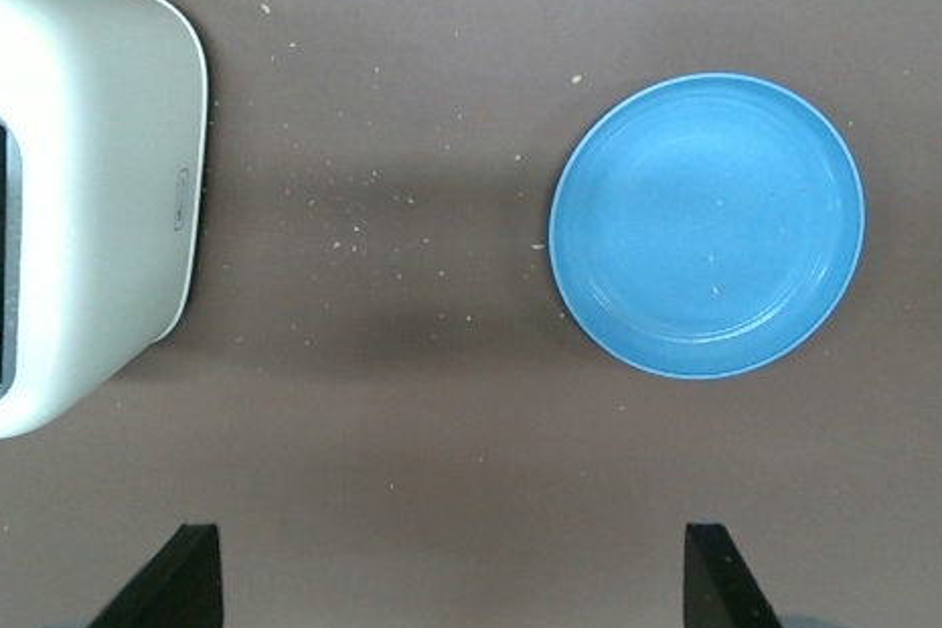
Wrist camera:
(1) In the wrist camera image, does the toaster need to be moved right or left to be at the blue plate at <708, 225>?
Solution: right
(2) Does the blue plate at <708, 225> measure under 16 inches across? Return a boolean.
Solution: true
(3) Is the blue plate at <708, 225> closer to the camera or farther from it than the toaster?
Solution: farther
